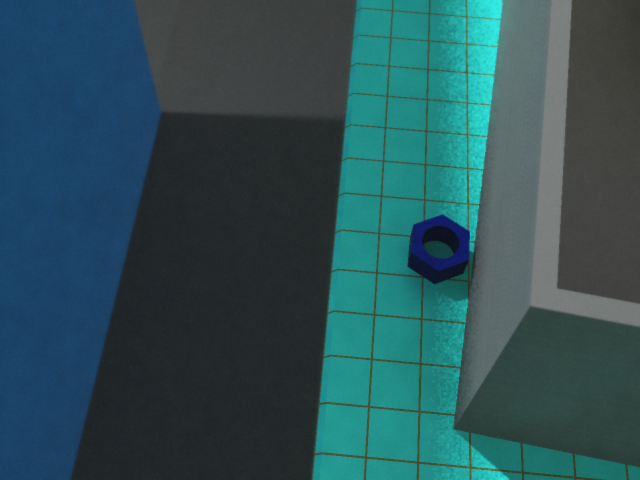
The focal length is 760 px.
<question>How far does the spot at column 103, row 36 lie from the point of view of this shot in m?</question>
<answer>0.954</answer>
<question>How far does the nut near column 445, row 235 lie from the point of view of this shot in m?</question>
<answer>0.219</answer>
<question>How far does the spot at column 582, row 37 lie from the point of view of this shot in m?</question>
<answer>0.261</answer>
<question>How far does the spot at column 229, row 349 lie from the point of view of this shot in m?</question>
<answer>1.074</answer>
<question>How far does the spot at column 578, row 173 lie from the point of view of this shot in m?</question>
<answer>0.233</answer>
